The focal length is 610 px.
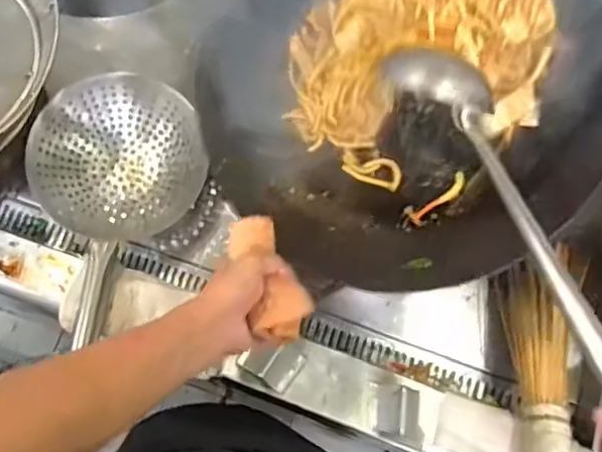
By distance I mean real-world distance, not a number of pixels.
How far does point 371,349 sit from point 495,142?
0.985 ft

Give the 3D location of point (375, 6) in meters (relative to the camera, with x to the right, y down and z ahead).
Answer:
(0.084, -0.254, 0.711)

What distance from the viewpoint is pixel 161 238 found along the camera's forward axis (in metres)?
0.827

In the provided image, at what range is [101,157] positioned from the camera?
0.817 m

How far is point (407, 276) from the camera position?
66.9 cm

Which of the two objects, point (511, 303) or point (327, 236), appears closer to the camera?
point (327, 236)

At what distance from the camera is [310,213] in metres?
0.701

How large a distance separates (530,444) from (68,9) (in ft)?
2.883

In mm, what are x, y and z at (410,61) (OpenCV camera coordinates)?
(112, -172, 646)

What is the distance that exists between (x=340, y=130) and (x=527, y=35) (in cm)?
22.6

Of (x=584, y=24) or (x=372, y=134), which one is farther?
(x=372, y=134)

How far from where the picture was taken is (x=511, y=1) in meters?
0.688

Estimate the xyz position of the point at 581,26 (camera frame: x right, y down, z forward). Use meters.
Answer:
(0.286, -0.206, 0.658)

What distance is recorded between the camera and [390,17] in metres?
0.709

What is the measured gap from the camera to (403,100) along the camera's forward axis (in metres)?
0.741

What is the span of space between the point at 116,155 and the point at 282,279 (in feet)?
1.158

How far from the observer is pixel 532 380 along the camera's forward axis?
2.420 ft

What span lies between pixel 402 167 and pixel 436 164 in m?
0.037

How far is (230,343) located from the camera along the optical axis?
547 millimetres

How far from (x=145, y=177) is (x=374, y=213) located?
32.4 centimetres
